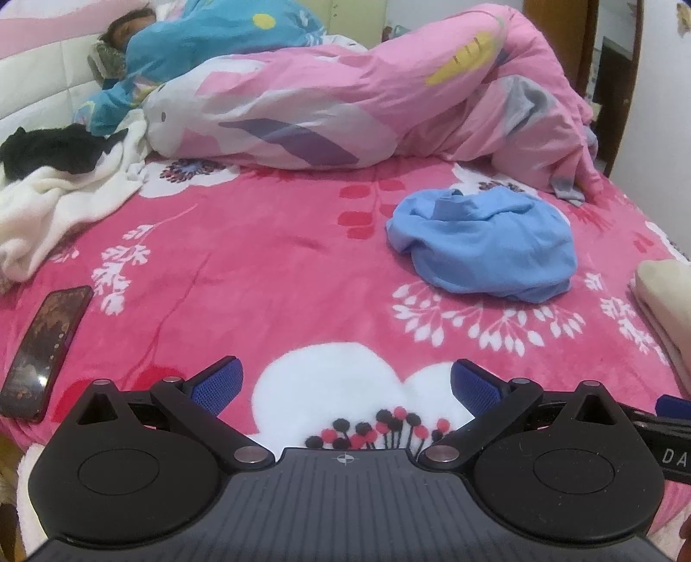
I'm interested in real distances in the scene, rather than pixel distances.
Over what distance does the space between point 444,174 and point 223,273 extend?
1.397 ft

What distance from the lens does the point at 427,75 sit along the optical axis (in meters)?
0.415

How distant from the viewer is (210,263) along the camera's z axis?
0.305 meters

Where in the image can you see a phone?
(43, 350)

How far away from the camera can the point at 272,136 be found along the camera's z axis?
0.458 meters

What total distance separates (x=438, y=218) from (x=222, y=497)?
1.042 ft

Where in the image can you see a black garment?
(48, 151)

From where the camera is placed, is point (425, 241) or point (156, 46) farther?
point (156, 46)

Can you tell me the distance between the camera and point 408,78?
0.406 m

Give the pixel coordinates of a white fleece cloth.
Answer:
(56,203)

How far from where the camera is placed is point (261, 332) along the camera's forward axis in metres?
0.246

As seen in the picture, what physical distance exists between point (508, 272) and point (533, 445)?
0.793 feet

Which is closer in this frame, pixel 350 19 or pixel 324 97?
pixel 324 97

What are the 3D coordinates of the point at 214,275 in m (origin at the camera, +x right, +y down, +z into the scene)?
(-0.126, -0.010, 0.292)

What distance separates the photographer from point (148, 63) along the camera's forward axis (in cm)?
45.8

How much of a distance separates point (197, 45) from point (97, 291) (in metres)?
0.538

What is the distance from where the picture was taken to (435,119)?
0.547 m

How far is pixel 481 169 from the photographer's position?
582mm

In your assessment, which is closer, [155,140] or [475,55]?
[475,55]

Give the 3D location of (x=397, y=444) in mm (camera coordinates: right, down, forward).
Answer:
(31, 97, 181)
